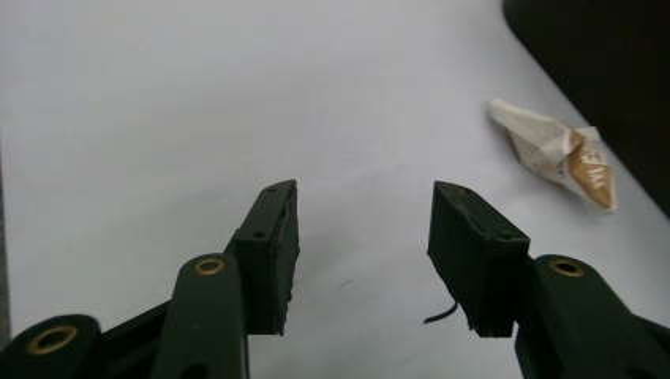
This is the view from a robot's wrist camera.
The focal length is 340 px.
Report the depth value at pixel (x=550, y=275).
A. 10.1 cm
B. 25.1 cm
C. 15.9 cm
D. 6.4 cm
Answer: D
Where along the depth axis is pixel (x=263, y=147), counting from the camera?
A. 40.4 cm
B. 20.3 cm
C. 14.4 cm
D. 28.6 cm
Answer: C
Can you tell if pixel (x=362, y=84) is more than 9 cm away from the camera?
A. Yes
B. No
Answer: A
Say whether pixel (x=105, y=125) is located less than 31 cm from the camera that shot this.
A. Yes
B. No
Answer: A
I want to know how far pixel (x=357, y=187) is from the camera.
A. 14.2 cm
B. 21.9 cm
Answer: A
